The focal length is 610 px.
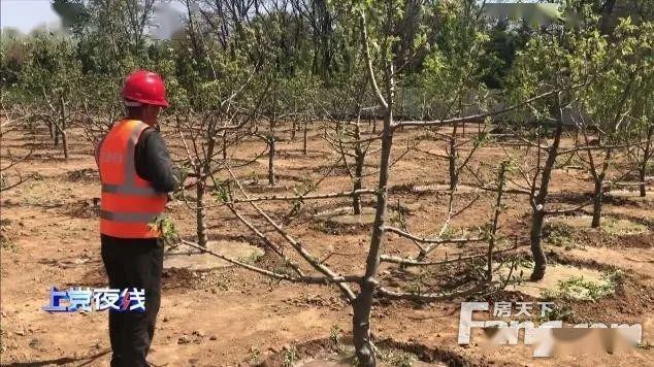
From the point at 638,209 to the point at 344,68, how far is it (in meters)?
5.98

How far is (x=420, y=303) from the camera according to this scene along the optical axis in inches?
239

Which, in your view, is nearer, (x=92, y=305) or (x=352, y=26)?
(x=352, y=26)

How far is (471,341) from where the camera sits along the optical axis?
5.22 m

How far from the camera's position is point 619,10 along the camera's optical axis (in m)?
33.8

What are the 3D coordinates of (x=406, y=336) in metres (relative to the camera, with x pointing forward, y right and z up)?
(5.33, 0.70, -1.33)

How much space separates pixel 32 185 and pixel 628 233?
10897 millimetres

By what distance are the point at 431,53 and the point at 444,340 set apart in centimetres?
248

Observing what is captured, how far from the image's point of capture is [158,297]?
4.03m

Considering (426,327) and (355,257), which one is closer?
(426,327)

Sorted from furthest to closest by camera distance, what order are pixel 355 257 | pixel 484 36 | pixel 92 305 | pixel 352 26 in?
pixel 355 257
pixel 92 305
pixel 484 36
pixel 352 26

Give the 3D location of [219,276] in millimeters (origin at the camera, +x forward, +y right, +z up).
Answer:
(6746, -1189, -1029)

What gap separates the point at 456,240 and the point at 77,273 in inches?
197

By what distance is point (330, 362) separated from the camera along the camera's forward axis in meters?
4.73

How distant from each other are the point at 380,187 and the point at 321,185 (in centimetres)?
959

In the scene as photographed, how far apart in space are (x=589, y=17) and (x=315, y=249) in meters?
4.19

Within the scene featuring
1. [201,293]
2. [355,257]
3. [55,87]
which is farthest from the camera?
[55,87]

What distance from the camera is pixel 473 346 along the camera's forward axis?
202 inches

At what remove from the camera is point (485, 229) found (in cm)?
355

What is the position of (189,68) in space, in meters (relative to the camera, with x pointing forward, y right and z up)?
(8.73, -1.97, 1.64)

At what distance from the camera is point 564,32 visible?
6.22m

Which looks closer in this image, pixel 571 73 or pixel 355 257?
pixel 571 73

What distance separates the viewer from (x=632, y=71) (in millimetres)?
7648
